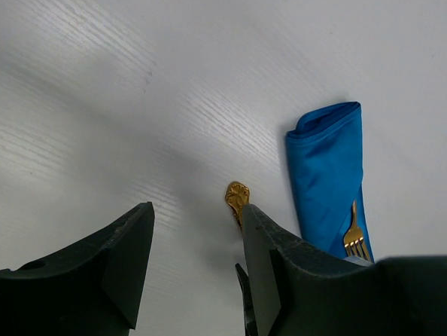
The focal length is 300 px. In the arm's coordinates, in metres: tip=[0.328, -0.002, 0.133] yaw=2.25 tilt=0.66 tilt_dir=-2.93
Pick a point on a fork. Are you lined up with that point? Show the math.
Fork: pixel (354, 234)
Where the gripper would land if lowered vertically: (155, 154)
Error right in the picture: about 0.240 m
Error up in the picture: about -0.120 m
Picture right, in the arm's axes = (cos(yaw), sin(yaw)) = (cos(2.25), sin(2.25)) = (-0.628, 0.778)
Picture up, in the arm's axes = (-sin(yaw), cos(yaw)) = (-0.778, -0.628)
Move = error right * picture right + error up * picture up = 0.240 * (-0.628, 0.778) + (-0.120) * (-0.778, -0.628) = (-0.057, 0.262) m
Target = tip + move = (0.328, -0.002) + (-0.057, 0.262) = (0.271, 0.260) m
Length of the move = sqrt((-0.057)^2 + 0.262^2) = 0.268 m
Lined up (within 0.02 m)? 0.268 >= 0.02, so no
